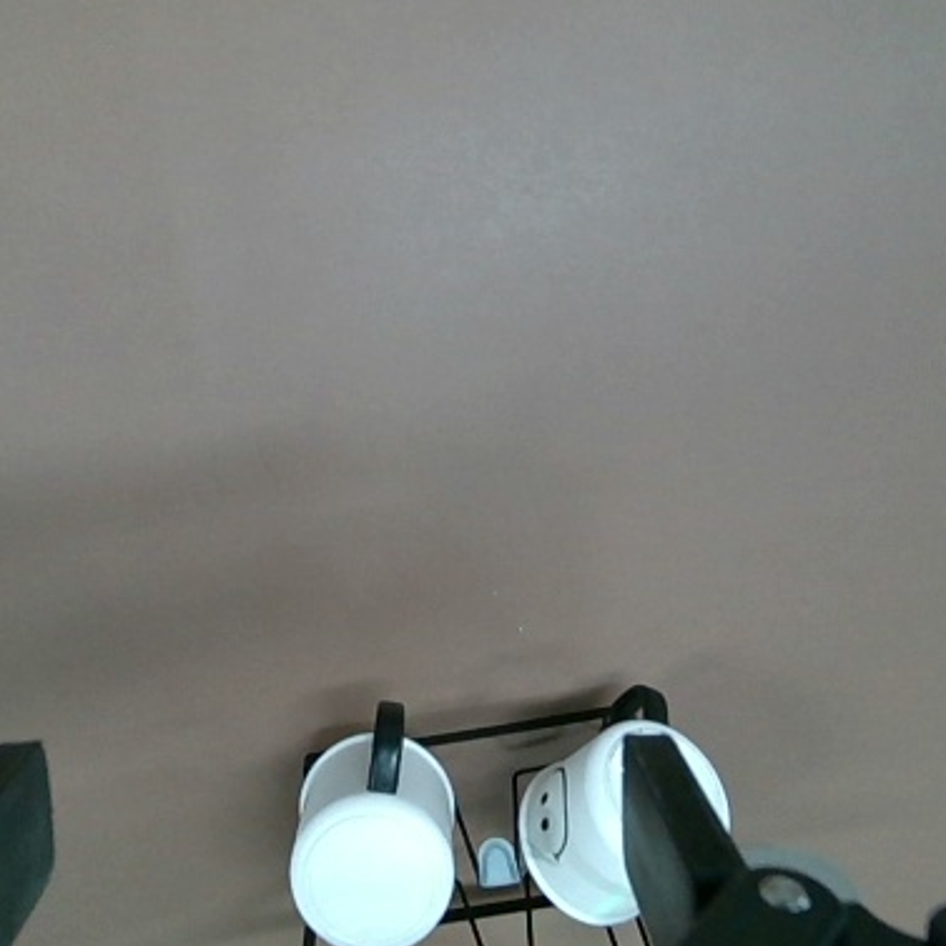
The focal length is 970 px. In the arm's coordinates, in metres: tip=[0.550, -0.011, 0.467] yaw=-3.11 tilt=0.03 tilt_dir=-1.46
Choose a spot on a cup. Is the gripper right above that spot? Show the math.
Cup: pixel (372, 859)
Going straight down, the gripper lands at: (381, 427)
Offset right in the picture ≈ -0.006 m
Offset up in the picture ≈ -0.216 m
Picture right, in the arm's axes = (cos(yaw), sin(yaw)) = (cos(-3.11), sin(-3.11)) = (-1.000, -0.032)
Picture up, in the arm's axes = (-sin(yaw), cos(yaw)) = (0.032, -1.000)
Move = offset right × picture right + offset up × picture up = -0.006 × (-1.000, -0.032) + (-0.216) × (0.032, -1.000) = (-0.001, 0.216) m
Goal = tip + move = (0.550, -0.011) + (-0.001, 0.216) = (0.549, 0.205) m
Length of the move = √((-0.001)² + 0.216²) = 0.216 m
Lined up (within 0.02 m)? 0.216 ≥ 0.02, so no
